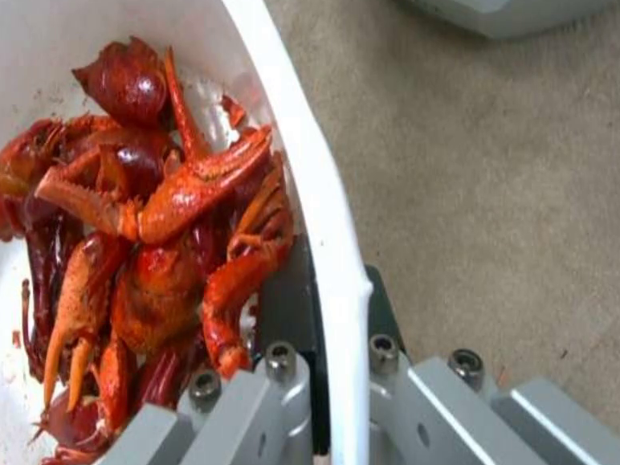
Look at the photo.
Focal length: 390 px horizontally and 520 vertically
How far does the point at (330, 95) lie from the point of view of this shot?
0.719 meters.

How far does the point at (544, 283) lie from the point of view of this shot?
0.633 meters.

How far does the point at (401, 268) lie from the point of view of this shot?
0.694 meters.

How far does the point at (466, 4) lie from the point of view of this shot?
0.547 meters.

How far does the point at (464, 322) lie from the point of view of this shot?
0.669 meters.

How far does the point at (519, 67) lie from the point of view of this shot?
0.637 meters.

